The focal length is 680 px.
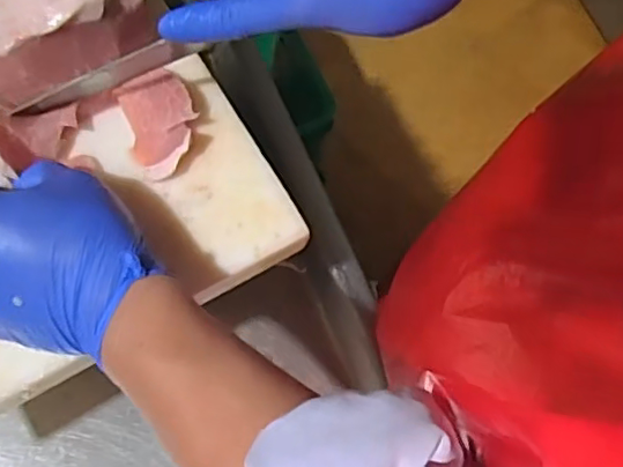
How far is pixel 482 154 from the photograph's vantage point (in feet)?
5.248

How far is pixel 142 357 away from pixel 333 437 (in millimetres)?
101

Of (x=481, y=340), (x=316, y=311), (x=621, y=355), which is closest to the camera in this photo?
(x=621, y=355)

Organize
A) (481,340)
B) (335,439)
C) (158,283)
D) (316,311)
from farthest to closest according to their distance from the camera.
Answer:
(316,311)
(158,283)
(481,340)
(335,439)

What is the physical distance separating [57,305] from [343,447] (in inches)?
6.26

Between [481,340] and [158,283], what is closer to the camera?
[481,340]

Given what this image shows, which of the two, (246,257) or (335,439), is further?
(246,257)

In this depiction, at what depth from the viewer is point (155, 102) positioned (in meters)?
0.418

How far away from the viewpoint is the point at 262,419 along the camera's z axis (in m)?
0.287

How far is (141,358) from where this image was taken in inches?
12.29

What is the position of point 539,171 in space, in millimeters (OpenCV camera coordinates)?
(110, -30, 324)

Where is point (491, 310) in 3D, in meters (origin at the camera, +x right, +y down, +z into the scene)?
(0.078, 0.033, 0.293)

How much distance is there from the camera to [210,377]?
0.295 m

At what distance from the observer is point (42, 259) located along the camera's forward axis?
32.9 cm

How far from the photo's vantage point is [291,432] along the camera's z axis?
0.263m

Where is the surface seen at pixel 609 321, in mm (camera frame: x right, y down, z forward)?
(102, 30, 230)

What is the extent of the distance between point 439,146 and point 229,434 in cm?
139.0

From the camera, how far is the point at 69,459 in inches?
20.57

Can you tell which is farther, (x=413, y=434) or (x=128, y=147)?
(x=128, y=147)

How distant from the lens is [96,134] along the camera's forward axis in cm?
43.0

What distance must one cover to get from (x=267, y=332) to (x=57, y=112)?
24.6 centimetres

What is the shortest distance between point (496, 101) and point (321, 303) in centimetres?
118.9

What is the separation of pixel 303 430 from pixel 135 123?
239mm
